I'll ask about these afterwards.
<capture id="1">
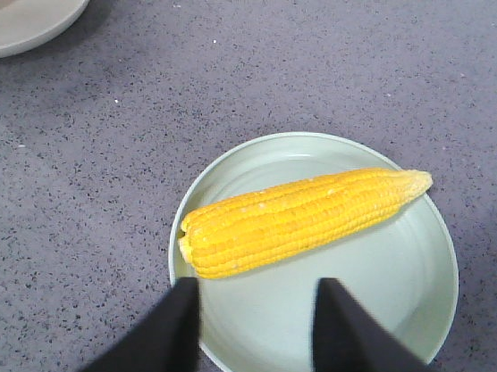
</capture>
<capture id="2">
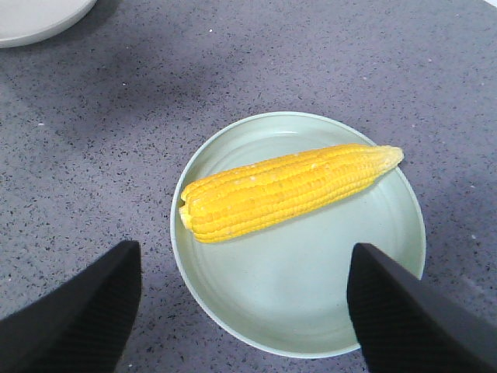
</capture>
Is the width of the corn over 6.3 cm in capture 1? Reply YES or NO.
NO
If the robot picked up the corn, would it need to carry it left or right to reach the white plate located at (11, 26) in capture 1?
left
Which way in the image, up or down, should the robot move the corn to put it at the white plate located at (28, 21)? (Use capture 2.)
up
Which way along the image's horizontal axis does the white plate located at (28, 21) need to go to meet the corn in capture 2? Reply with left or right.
right
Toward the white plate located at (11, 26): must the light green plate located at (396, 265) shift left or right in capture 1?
left
